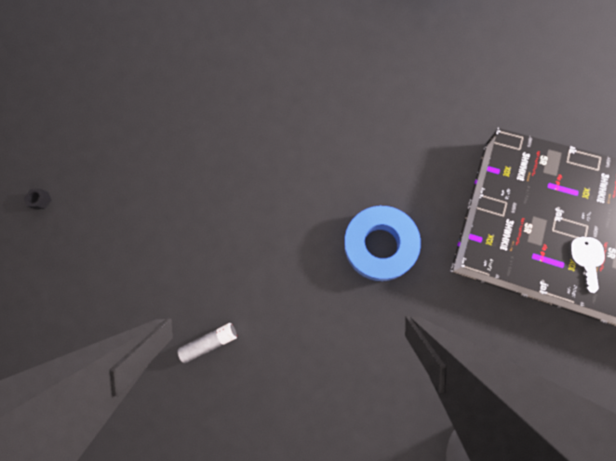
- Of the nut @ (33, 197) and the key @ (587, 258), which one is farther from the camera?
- It would be the nut.
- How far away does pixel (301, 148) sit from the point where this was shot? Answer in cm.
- It's 35.4 cm away.
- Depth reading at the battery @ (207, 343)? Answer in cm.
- Depth: 29.9 cm.
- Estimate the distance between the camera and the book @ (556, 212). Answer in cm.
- About 28.0 cm.
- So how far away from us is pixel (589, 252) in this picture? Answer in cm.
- Depth: 26.6 cm.
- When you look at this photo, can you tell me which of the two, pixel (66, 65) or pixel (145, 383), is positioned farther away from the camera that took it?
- Pixel (66, 65) is deeper.
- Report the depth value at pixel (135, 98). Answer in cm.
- About 39.2 cm from the camera.
